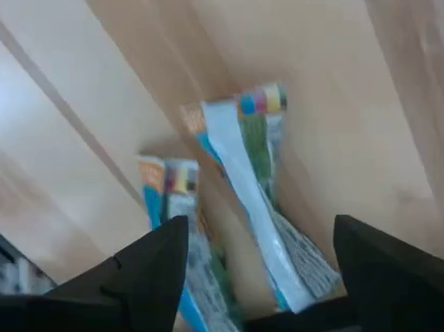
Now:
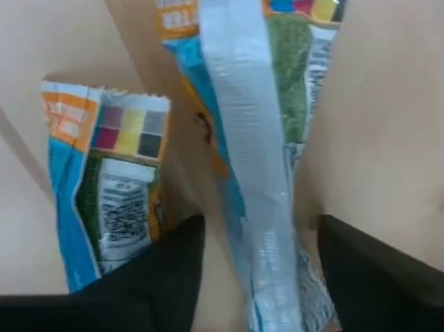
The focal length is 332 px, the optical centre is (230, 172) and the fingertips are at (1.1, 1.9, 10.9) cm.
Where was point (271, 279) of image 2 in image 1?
[275, 256]
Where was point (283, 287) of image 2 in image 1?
[284, 260]
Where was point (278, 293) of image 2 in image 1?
[281, 264]
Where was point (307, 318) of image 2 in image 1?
[308, 280]
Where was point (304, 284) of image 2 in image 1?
[304, 258]
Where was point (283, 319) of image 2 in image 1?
[289, 278]
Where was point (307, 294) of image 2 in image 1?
[307, 264]
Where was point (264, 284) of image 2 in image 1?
[271, 259]
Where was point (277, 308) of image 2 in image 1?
[285, 274]
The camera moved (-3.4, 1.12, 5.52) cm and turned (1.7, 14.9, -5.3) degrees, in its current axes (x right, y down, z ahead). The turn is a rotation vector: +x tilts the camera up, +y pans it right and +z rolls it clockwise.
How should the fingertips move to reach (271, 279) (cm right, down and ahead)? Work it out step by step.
In image 1: (275, 256)
Lens distortion: small
With the camera's turn undone = (275, 256) rotated by (-1.7, -14.9, 5.3) degrees = (180, 267)
Disparity in x = 180 − 271 = -91 px
Pixels from centre = 180 − 230 = -50 px
Depth = (focal length × move right − pixels from centre × move ahead) / disparity = (332 × (-3.4) − (-50) × 5.52) / (-91) = (-1128.8 − (-276)) / (-91) = -852.8 / (-91) = 9.4 cm
Right of the camera = (x − centre x) × depth / focal length = (271 − 230) × 9.4 / 332 = 1.2 cm
Down from the camera = (y − centre y) × depth / focal length = (279 − 172) × 9.4 / 332 = 3.0 cm
Offset = (right, down, depth) − fingertips = (1.2, 3.0, 9.4) − (1.1, 1.9, 10.9) = (0.1, 1.1, -1.5) cm
Between the fingers? yes
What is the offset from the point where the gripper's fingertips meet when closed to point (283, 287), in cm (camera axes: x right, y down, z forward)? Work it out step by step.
In image 1: (284, 260)
Lens distortion: small
With the camera's turn undone = (284, 260) rotated by (-1.7, -14.9, 5.3) degrees = (188, 271)
Disparity in x = 188 − 283 = -95 px
Pixels from centre = 188 − 230 = -42 px
Depth = (focal length × move right − pixels from centre × move ahead) / disparity = (332 × (-3.4) − (-42) × 5.52) / (-95) = (-1128.8 − (-231.84)) / (-95) = -896.96 / (-95) = 9.4 cm
Right of the camera = (x − centre x) × depth / focal length = (283 − 230) × 9.4 / 332 = 1.5 cm
Down from the camera = (y − centre y) × depth / focal length = (287 − 172) × 9.4 / 332 = 3.3 cm
Offset = (right, down, depth) − fingertips = (1.5, 3.3, 9.4) − (1.1, 1.9, 10.9) = (0.4, 1.4, -1.5) cm
Between the fingers? yes
